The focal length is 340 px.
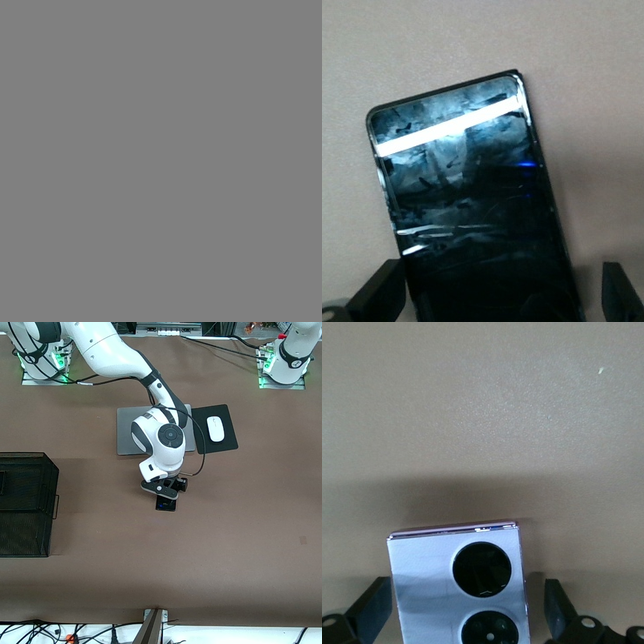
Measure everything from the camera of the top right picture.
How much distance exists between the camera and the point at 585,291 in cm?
15.5

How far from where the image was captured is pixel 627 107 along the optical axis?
0.483 feet

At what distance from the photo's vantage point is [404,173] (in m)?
0.153

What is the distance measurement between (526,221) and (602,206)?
0.122 feet

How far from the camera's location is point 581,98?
0.150 m

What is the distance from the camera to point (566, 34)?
5.87 inches

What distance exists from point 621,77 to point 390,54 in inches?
4.23

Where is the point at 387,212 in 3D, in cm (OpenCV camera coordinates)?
(-4.4, 2.4, 16.6)

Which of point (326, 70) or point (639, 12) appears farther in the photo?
point (326, 70)

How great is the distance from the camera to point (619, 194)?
0.150 metres

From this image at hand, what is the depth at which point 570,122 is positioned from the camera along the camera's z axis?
0.496 feet

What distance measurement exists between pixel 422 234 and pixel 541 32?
0.346ft

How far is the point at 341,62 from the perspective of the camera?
16.5cm

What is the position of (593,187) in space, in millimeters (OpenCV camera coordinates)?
(51, 12, 152)

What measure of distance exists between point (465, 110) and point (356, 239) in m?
0.081

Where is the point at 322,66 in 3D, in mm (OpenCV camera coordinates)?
(-74, -44, 166)

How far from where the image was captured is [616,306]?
120mm

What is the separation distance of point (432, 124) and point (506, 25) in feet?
0.186

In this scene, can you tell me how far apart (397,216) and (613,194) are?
0.322 feet
